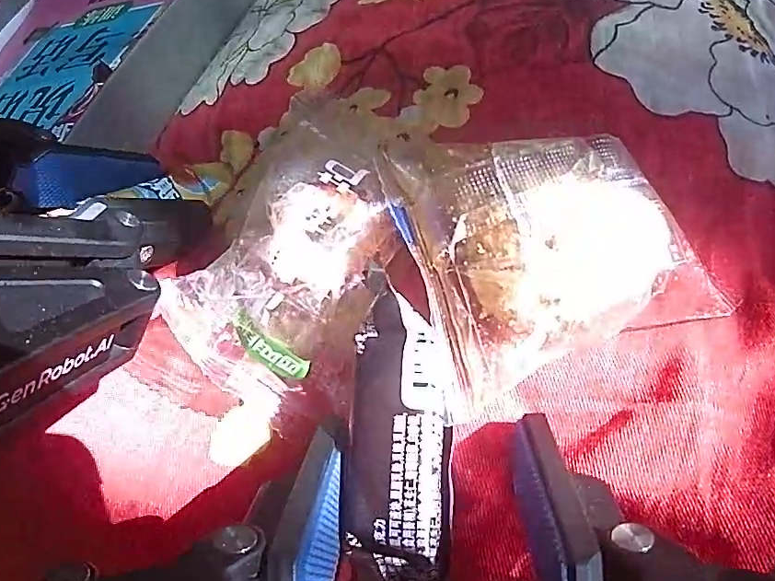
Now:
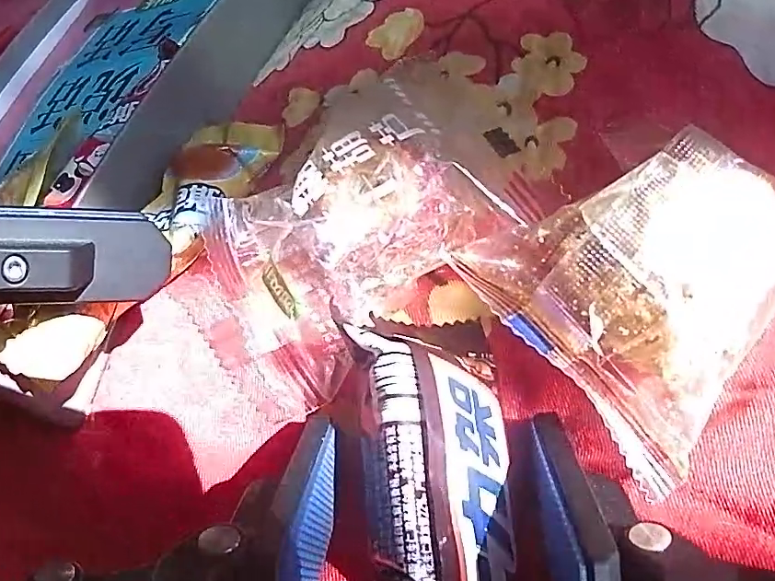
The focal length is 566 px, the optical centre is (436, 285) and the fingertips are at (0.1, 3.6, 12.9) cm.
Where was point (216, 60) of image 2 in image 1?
[148, 83]
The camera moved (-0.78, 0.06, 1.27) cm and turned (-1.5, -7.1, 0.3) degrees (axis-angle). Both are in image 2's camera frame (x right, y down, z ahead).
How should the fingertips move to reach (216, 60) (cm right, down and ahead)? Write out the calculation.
Match in image 1: (148, 83)
Lens distortion: too large to triangulate
Depth ≈ 18.6 cm
Right of the camera ≈ -8.1 cm
Down from the camera ≈ -8.3 cm
Offset = (right, down, depth) − fingertips = (-8.1, -8.3, 18.6) − (0.1, 3.6, 12.9) = (-8.2, -11.9, 5.7) cm
Between the fingers? no
